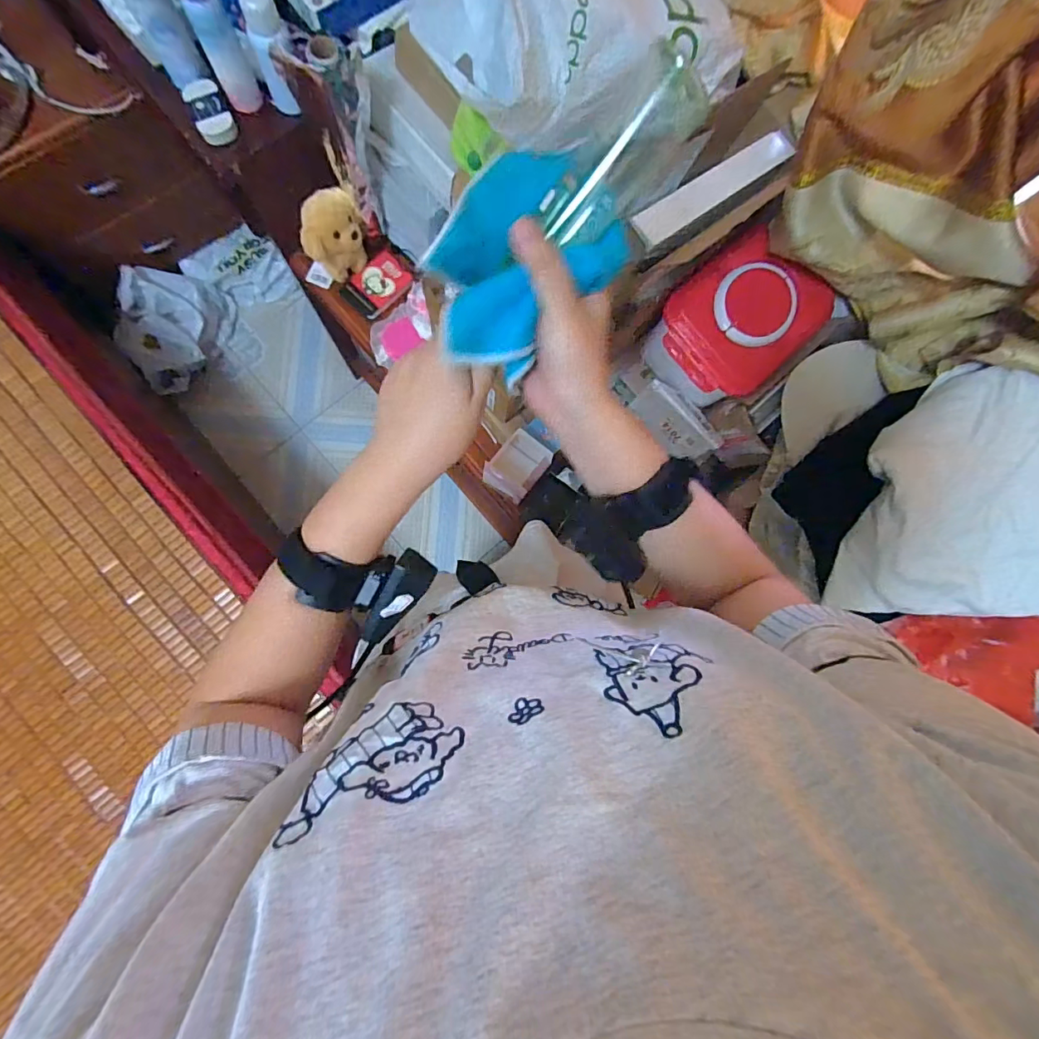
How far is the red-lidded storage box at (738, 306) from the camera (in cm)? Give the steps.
Edges: (668, 385), (794, 263)
Physical size ≈ 23.1 cm
Size in the image = √((794 - 668)² + (385 - 263)²) = 175 px
Focal length ≈ 490 px
Depth = focal length · physical size / size in the image = 490 · 23.1 / 175 = 64.7 cm
